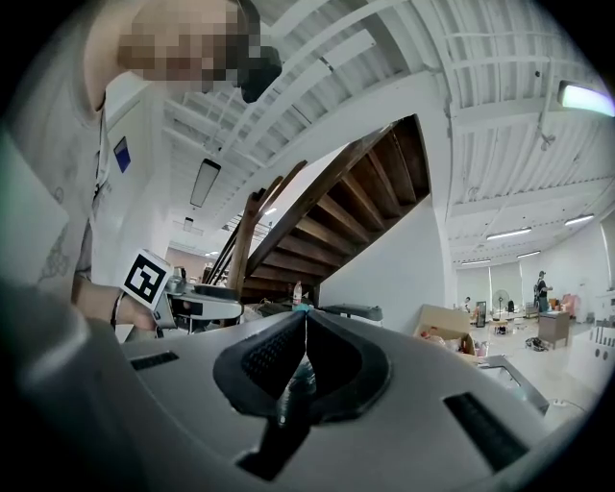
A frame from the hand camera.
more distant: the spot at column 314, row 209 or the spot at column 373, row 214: the spot at column 373, row 214
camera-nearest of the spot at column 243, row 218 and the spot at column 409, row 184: the spot at column 409, row 184
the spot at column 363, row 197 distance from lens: 1.30 meters
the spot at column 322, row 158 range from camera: 1.16 meters
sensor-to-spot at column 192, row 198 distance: 1.77 meters
